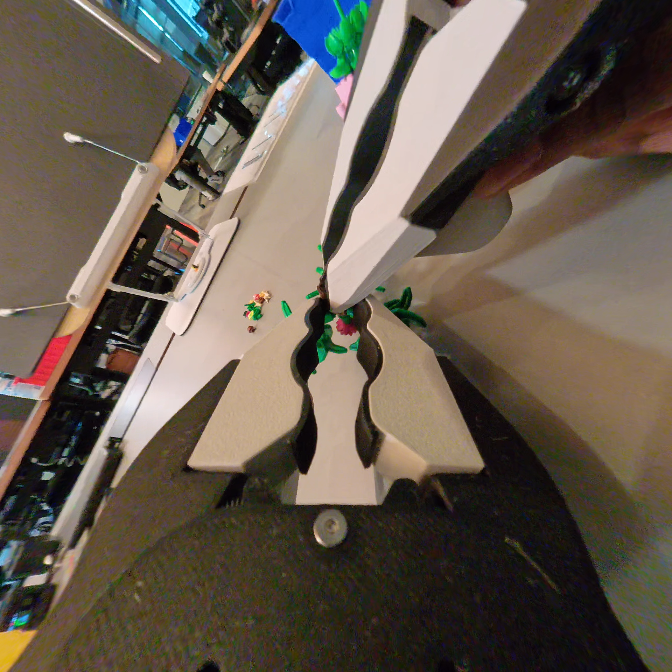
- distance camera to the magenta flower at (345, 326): 14.0 centimetres
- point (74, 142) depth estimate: 34.8 centimetres
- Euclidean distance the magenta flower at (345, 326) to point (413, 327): 4.3 centimetres
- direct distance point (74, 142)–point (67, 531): 53.0 centimetres
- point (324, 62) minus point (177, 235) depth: -320.0 centimetres
